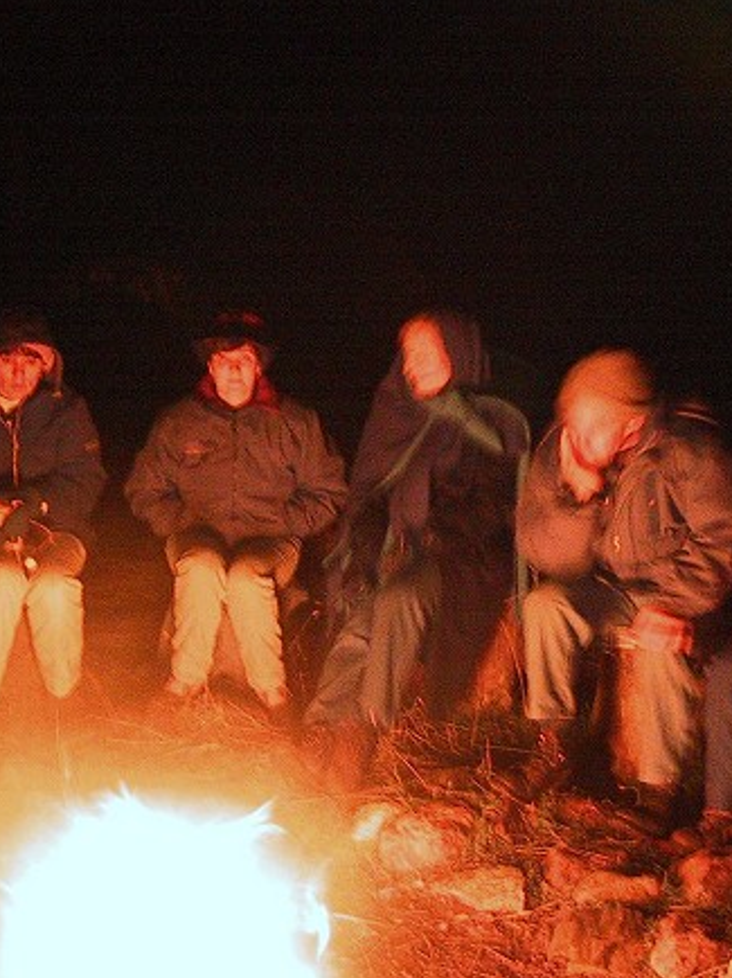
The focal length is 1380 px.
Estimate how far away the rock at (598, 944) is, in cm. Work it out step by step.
Edge pixels: (547, 942), (649, 943)
Real size ≈ 29.5 cm
Apparent size = √((649 − 547)² + (943 − 942)²) = 102 px
Distance = focal length × real size / apparent size = 1380 × 29.5 / 102 = 399.1 cm
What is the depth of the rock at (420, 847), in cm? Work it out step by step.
Edge pixels: (375, 844), (466, 844)
Real size ≈ 29.9 cm
Apparent size = 466 − 375 = 91 px
Distance = focal length × real size / apparent size = 1380 × 29.9 / 91 = 453.4 cm
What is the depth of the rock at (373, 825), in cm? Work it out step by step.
Edge pixels: (391, 802), (356, 843)
Real size ≈ 18.3 cm
Apparent size = √((391 − 356)² + (843 − 802)²) = 54 px
Distance = focal length × real size / apparent size = 1380 × 18.3 / 54 = 467.7 cm
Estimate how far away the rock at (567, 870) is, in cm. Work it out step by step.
Edge pixels: (544, 856), (584, 878)
Real size ≈ 14.2 cm
Apparent size = √((584 − 544)² + (878 − 856)²) = 46 px
Distance = focal length × real size / apparent size = 1380 × 14.2 / 46 = 426.0 cm
